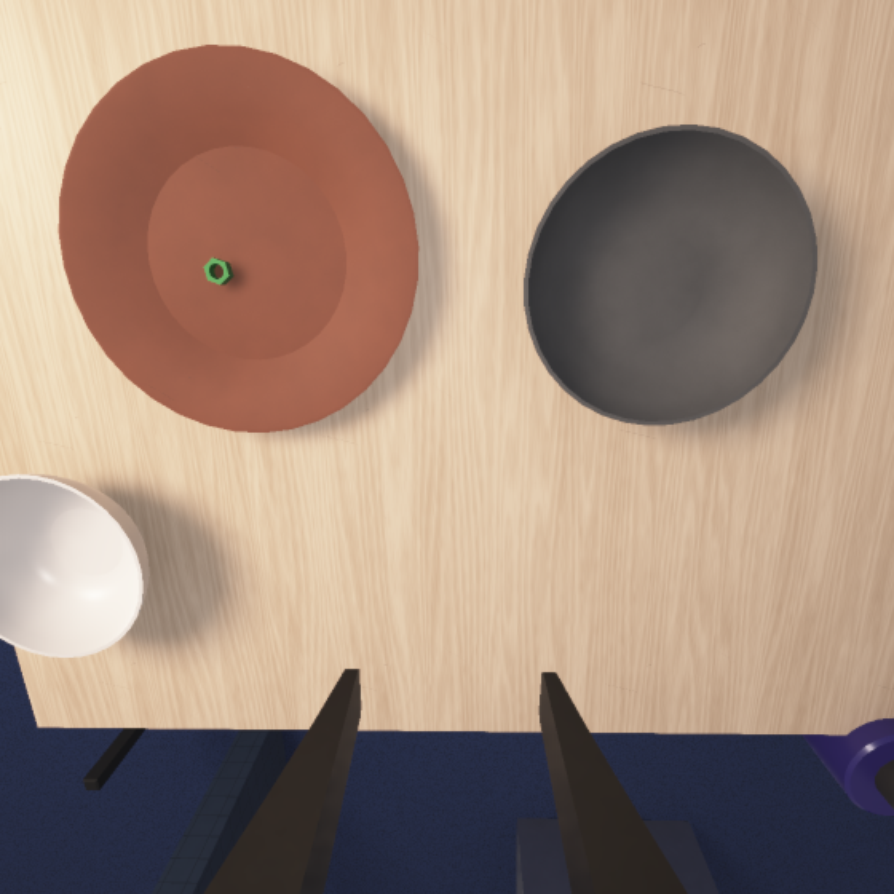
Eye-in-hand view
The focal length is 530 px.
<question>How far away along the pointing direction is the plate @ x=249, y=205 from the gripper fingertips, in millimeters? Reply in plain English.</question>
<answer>Only counting the approach direction, the plate @ x=249, y=205 is forward of the fingertip plane by 297 mm.</answer>
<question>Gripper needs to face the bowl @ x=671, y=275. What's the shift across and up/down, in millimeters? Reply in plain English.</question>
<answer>Relative to where the gripper currently aims, the bowl @ x=671, y=275 lies 152 mm right and 98 mm up.</answer>
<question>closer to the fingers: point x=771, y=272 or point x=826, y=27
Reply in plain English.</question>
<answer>Of point x=771, y=272 and point x=826, y=27, the one with less distance to the fingertips is point x=771, y=272.</answer>
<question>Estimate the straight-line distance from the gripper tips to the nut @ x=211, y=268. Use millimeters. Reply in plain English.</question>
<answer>Measured from the fingertips, the nut @ x=211, y=268 is 354 mm away.</answer>
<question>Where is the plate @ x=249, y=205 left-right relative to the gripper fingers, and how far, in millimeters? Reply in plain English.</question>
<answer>I need to move sideways to line up with the plate @ x=249, y=205, and the move is 143 mm left.</answer>
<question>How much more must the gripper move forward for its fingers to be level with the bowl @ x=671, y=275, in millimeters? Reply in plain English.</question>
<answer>Ignoring sideways offset, the bowl @ x=671, y=275 is ahead of the fingertips along the gripper's pointing direction by 288 mm.</answer>
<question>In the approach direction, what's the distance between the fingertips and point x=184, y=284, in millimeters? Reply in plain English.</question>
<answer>The along-axis distance from the fingertips to point x=184, y=284 works out to 297 mm.</answer>
